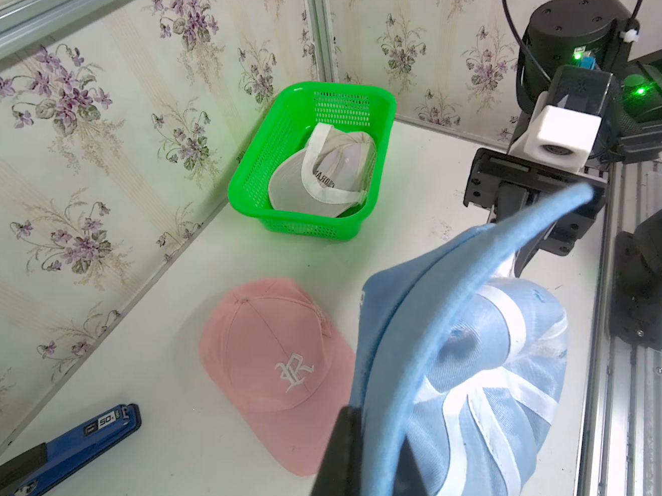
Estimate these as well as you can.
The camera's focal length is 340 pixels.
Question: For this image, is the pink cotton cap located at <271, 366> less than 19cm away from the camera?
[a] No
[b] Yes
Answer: [a]

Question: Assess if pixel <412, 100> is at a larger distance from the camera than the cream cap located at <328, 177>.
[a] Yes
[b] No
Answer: [a]

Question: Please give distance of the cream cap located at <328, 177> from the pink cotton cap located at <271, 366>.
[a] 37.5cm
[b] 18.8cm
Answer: [a]

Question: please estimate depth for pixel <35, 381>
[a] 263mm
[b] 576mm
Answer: [b]

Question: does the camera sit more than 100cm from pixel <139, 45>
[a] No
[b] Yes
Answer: [a]

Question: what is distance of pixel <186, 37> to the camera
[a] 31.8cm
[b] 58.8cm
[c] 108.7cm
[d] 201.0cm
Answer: [b]

